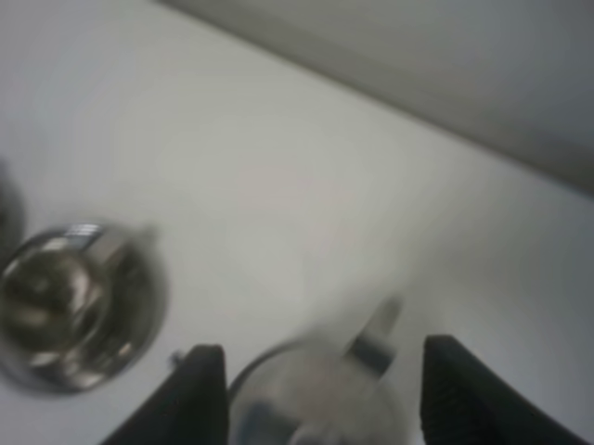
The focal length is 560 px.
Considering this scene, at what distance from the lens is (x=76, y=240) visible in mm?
317

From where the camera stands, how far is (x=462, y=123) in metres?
0.43

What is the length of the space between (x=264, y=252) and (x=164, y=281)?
0.202ft

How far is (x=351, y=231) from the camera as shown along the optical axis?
354mm

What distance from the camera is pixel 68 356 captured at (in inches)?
11.64

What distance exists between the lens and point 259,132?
14.67 inches

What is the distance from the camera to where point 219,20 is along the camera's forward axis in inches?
18.29

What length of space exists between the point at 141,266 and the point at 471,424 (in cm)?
26.5

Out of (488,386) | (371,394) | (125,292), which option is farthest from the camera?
(125,292)

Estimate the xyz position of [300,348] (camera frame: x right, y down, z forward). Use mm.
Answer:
(1, 73, 331)

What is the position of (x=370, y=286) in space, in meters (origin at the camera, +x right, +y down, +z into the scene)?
(0.044, 0.039, 0.344)

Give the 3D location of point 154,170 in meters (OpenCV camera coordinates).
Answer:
(-0.092, -0.034, 0.361)

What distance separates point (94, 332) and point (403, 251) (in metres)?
0.18

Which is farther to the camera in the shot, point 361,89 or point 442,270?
point 361,89

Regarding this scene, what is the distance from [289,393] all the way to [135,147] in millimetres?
206

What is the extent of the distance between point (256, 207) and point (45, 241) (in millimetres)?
122

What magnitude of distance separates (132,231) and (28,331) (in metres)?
0.08

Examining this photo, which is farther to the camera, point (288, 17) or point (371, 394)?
point (288, 17)

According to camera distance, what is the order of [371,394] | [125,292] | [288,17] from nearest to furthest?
[371,394] → [125,292] → [288,17]

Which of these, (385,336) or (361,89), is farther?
(361,89)

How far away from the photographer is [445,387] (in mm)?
110

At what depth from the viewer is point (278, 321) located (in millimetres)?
336

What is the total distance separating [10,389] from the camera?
313 mm
